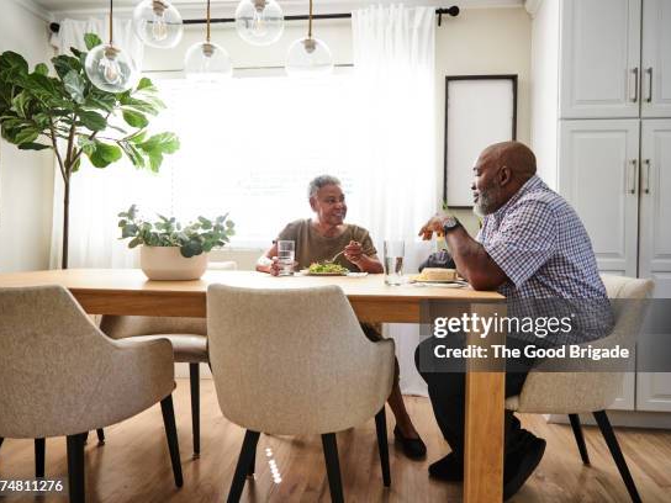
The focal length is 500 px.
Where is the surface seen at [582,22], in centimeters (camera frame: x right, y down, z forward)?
(128, -119, 257)

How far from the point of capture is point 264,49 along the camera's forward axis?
11.6 ft

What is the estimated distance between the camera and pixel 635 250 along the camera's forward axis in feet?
8.38

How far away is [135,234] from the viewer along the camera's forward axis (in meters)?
1.85

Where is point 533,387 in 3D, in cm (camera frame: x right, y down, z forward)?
(63, 43, 159)

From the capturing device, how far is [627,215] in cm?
256

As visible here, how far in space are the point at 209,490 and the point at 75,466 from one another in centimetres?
57

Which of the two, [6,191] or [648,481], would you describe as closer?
[648,481]

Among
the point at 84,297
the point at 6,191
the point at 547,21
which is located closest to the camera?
the point at 84,297

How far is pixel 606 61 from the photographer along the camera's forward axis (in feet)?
8.42

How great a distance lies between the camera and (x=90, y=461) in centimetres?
214

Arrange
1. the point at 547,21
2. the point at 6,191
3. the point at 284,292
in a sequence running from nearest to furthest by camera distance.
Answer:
the point at 284,292
the point at 547,21
the point at 6,191

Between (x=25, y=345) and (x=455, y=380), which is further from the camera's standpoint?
(x=455, y=380)

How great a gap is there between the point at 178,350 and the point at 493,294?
135 centimetres

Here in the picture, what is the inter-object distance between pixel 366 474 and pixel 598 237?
1.68 meters

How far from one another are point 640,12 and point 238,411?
8.89 ft

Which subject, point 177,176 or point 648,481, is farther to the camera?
point 177,176

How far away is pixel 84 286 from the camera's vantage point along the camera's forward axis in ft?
5.42

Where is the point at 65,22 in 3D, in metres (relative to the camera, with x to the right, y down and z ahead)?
(-1.89, -1.61, 3.60)

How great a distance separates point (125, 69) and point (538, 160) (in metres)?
2.35

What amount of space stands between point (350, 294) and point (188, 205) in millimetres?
2472

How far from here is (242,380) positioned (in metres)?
1.40

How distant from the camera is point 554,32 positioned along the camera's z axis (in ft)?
8.89
